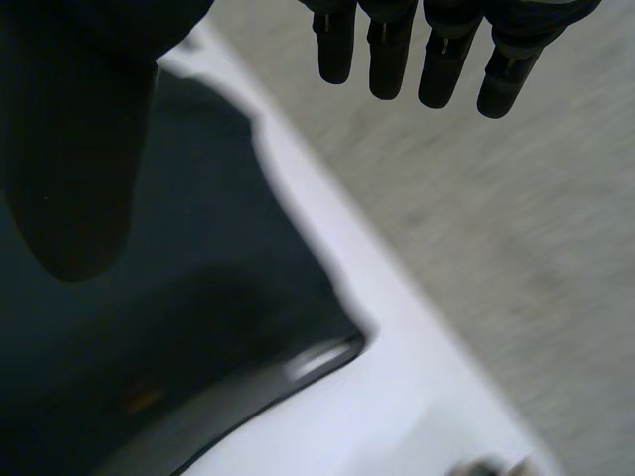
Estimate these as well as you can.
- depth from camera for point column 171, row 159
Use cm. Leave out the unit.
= 39.1
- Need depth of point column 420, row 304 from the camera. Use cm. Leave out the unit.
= 60.8
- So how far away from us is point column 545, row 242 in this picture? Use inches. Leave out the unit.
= 21.4
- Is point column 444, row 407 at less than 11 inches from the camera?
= no
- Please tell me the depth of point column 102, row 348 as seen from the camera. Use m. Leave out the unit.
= 0.232
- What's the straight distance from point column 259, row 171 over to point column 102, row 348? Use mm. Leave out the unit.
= 327
